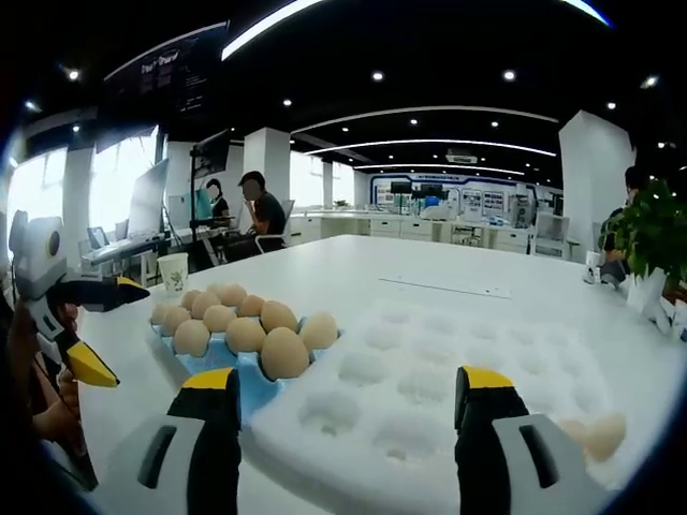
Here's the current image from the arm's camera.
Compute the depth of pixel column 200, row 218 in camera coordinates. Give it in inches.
Seen from the camera, pixel column 200, row 218 lies at a depth of 57.1 in.
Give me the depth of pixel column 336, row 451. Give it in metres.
Pixel column 336, row 451 sits 0.096 m from the camera.
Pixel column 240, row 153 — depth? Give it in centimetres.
From the viewpoint of this photo, pixel column 240, row 153 is 439.7 cm away.
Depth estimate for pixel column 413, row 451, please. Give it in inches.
Looking through the camera, pixel column 413, row 451 is about 3.7 in away.
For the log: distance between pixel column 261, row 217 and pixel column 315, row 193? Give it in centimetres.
The straight-line distance between pixel column 261, row 217 and pixel column 315, row 193 is 409.3 cm.
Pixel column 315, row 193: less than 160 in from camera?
Nope
